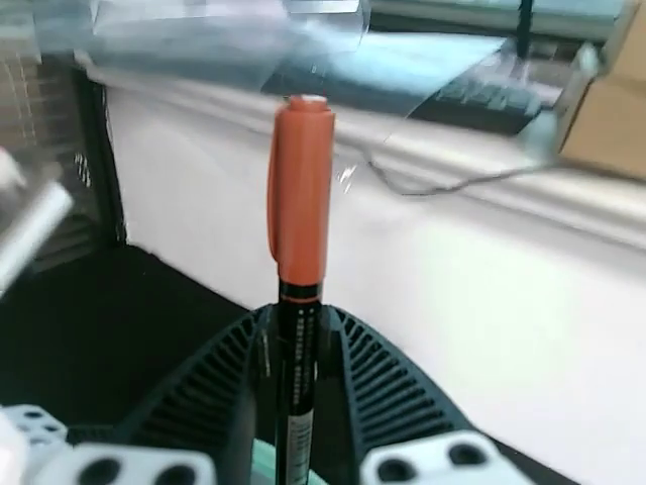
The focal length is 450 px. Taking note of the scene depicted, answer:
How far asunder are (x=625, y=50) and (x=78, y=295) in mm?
594

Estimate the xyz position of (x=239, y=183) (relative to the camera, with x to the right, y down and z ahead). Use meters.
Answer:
(-0.102, -0.064, 0.491)

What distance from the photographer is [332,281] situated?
0.475 meters

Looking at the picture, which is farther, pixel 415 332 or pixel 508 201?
pixel 415 332

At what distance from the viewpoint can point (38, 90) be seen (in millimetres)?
529

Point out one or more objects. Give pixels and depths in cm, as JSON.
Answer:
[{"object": "pen", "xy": [300, 193], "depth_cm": 11.0}]

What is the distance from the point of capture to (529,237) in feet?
1.065

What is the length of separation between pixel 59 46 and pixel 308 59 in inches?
9.68

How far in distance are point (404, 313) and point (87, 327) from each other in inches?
14.09

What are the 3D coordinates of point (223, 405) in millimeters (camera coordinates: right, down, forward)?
(-22, 33, 91)

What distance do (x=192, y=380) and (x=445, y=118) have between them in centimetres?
28.8

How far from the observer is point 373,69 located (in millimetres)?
375

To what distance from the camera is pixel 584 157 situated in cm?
27.5

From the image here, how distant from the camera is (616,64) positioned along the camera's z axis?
0.818 ft

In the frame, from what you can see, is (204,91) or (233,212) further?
(233,212)

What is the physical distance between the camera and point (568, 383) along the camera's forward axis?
36.6 cm

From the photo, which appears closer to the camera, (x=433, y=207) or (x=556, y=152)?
(x=556, y=152)

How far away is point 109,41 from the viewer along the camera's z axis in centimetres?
42.2
